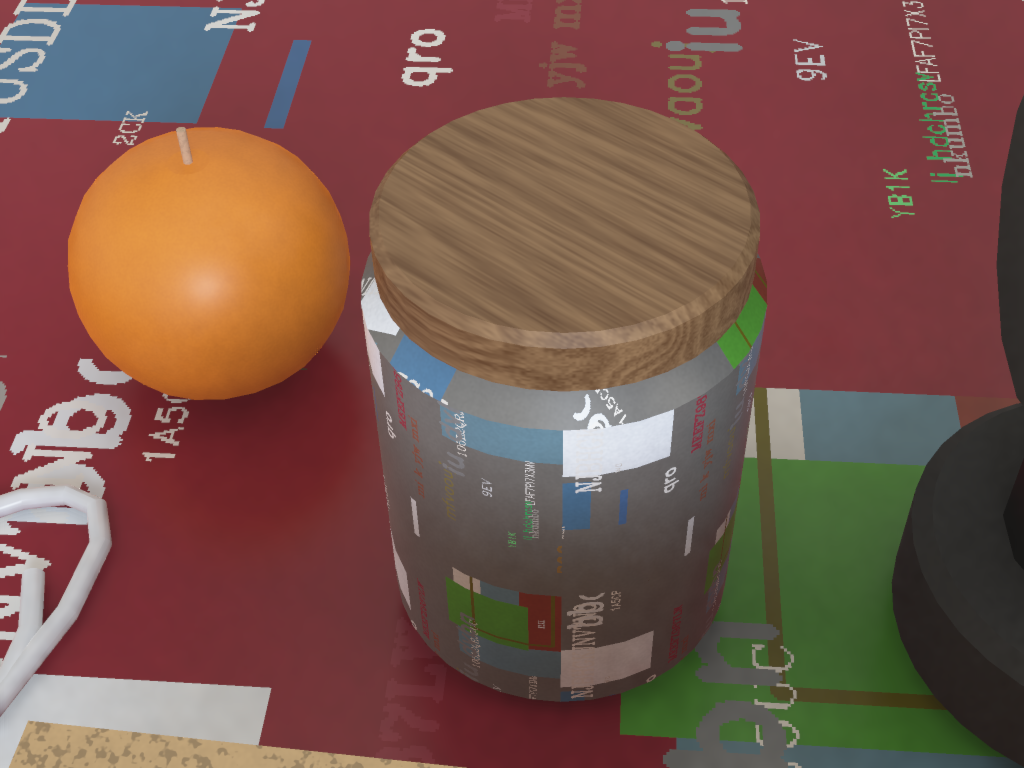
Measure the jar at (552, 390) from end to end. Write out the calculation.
Physical span ≈ 13.7 cm
Edge pixels: (516, 695), (587, 98)
Span in the image = √((587 - 516)² + (695 - 98)²) = 601 px
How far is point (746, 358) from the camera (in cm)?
27.5
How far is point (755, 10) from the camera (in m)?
0.55
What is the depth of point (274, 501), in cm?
38.1
